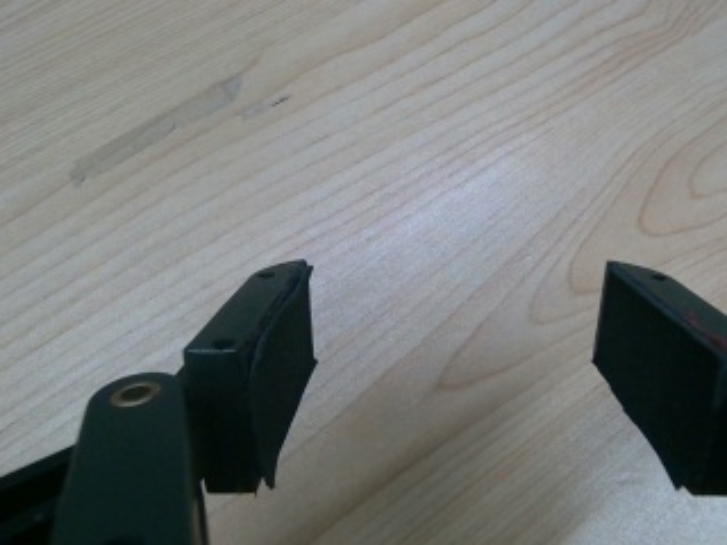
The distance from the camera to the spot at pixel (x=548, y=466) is 4.6 inches.
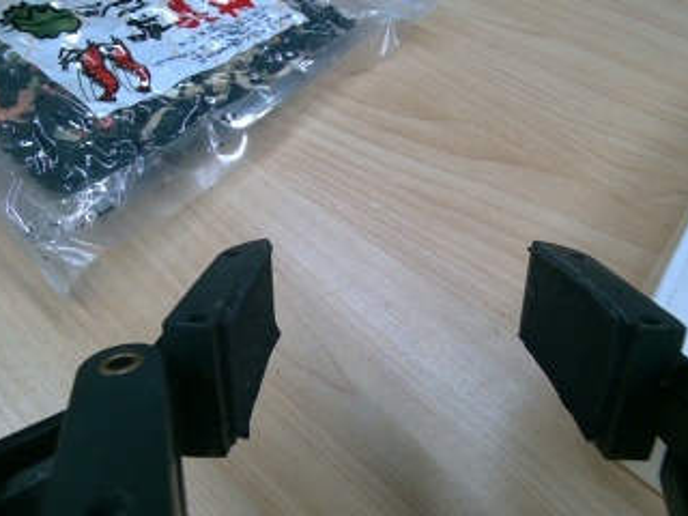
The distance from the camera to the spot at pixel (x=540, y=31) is 10.3 inches.
